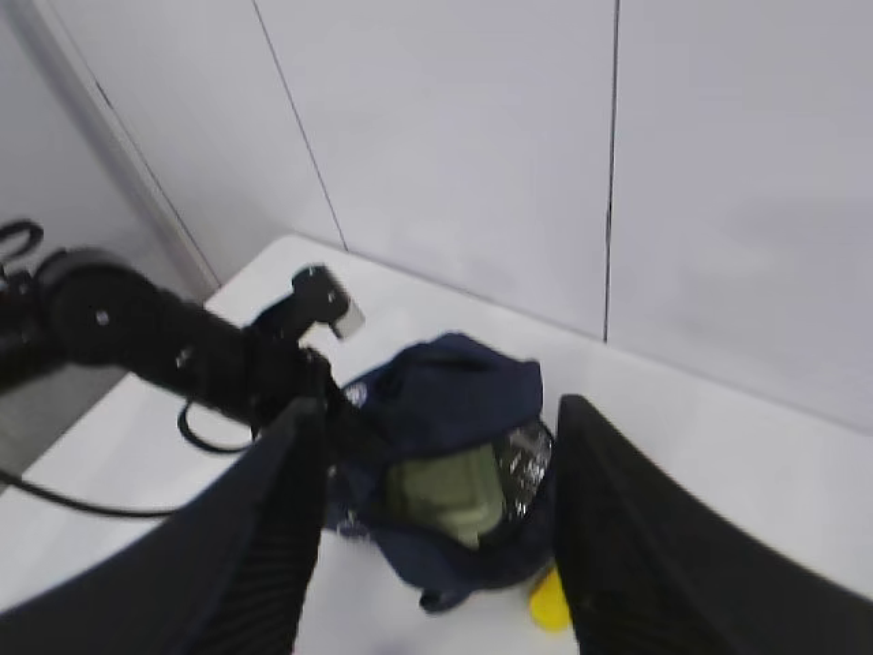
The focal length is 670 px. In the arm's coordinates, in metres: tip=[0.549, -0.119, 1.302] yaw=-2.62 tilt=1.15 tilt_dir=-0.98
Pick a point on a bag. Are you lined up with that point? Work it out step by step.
Bag: pixel (450, 396)
Going straight down, the gripper lands: below the picture
Error right in the picture: about -0.028 m
Error up in the picture: about 0.214 m
Picture right, in the arm's axes = (cos(yaw), sin(yaw)) = (cos(-2.62), sin(-2.62)) = (-0.867, -0.498)
Picture up, in the arm's axes = (-sin(yaw), cos(yaw)) = (0.498, -0.867)
Move = error right * picture right + error up * picture up = -0.028 * (-0.867, -0.498) + 0.214 * (0.498, -0.867) = (0.131, -0.172) m
Target = tip + move = (0.549, -0.119) + (0.131, -0.172) = (0.680, -0.291) m
Length of the move = sqrt(0.131^2 + (-0.172)^2) = 0.216 m
Lined up (within 0.02 m)? 0.216 >= 0.02, so no
